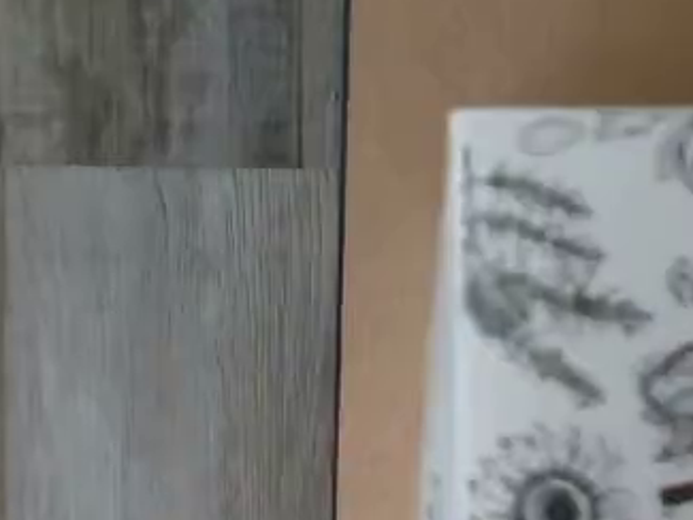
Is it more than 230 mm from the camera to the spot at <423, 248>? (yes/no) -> yes
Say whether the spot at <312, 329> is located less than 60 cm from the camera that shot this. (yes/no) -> yes
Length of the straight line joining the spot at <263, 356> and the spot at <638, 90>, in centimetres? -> 13.7 cm or so.
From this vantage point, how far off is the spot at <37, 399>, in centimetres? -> It's about 37.2 cm away.
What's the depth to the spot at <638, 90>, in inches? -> 11.5 in.
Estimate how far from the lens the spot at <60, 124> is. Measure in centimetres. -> It's 37.3 cm away.
